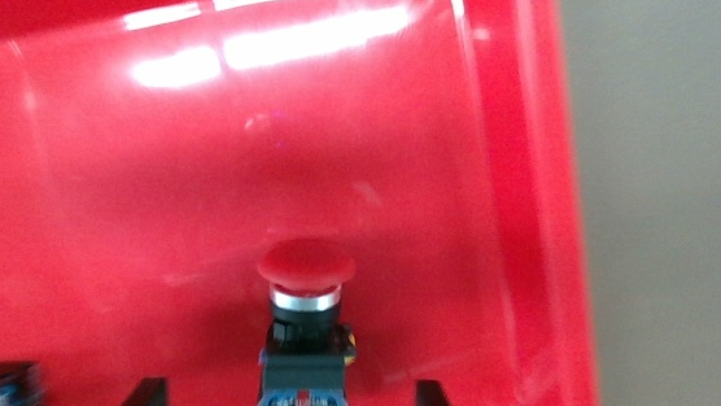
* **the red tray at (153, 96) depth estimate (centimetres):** 20
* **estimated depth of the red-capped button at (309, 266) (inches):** 8
